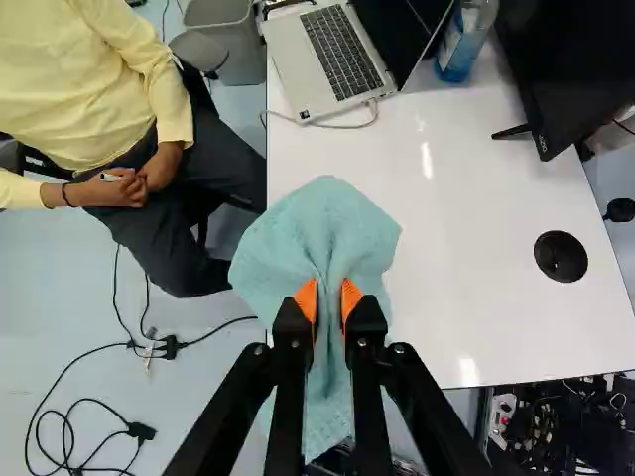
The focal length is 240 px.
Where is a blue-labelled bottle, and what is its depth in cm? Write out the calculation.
Pixel: (463, 45)
Edges: (446, 31), (482, 46)
Apparent size = √((482 − 446)² + (46 − 31)²) = 39 px
Real size ≈ 7.3 cm
Distance = focal length × real size / apparent size = 240 × 7.3 / 39 = 44.9 cm
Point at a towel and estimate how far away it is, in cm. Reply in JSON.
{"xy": [327, 231], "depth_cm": 18.1}
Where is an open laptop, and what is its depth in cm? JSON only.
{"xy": [337, 59], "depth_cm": 51.2}
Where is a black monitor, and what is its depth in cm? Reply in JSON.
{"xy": [566, 69], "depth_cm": 33.7}
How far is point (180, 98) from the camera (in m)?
0.66
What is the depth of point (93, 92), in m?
0.55
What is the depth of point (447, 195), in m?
0.43
